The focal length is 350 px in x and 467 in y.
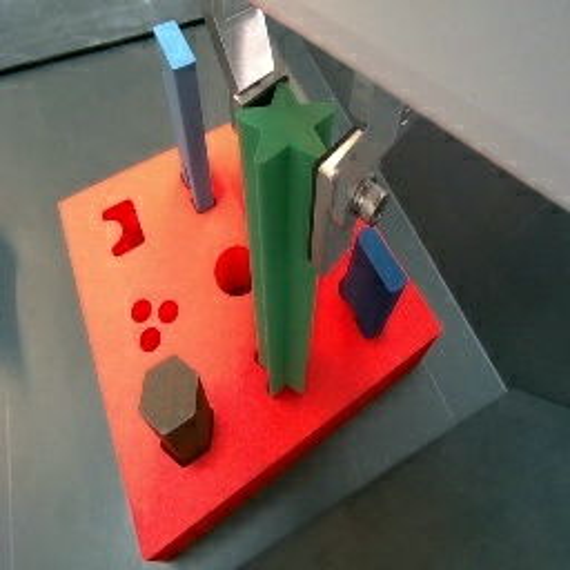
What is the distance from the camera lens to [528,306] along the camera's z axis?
0.27m

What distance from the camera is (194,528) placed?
21.5 centimetres

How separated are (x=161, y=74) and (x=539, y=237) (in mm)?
432

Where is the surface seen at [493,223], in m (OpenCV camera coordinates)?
(0.175, -0.037, 0.281)

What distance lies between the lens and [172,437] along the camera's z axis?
7.10 inches

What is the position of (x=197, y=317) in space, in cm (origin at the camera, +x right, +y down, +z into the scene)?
(-6.0, 1.8, 25.6)

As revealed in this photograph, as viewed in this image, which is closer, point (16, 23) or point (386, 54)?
point (386, 54)

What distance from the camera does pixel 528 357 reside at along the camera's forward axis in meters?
0.27

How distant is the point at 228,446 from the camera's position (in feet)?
0.73

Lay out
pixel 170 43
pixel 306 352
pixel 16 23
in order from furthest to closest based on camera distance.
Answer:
pixel 16 23, pixel 170 43, pixel 306 352

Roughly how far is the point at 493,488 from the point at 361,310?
0.390 feet

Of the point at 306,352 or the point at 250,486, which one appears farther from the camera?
the point at 250,486

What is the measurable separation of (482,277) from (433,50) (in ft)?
0.91

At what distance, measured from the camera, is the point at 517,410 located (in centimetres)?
26.9

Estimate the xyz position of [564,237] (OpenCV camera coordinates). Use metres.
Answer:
(0.197, -0.025, 0.237)

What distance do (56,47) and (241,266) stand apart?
36.8cm

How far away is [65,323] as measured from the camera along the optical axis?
30.6cm

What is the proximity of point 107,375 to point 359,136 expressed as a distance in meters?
0.21

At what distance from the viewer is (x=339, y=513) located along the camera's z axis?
24.8 cm

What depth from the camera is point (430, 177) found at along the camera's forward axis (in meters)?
0.33

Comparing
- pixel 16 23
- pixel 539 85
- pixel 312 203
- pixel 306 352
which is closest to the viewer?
pixel 539 85

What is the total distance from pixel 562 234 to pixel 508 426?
0.11 metres

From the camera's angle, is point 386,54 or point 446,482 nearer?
point 386,54
